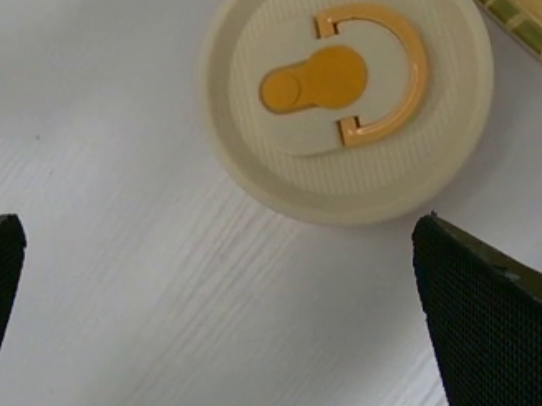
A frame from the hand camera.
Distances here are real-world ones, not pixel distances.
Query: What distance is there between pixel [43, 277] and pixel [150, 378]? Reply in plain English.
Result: They're about 78 millimetres apart.
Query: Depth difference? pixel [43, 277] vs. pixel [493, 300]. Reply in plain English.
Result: It's 230 millimetres farther away.
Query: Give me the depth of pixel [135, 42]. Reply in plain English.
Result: I'd estimate 336 millimetres.
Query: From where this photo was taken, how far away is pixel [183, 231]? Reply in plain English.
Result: Around 329 millimetres.
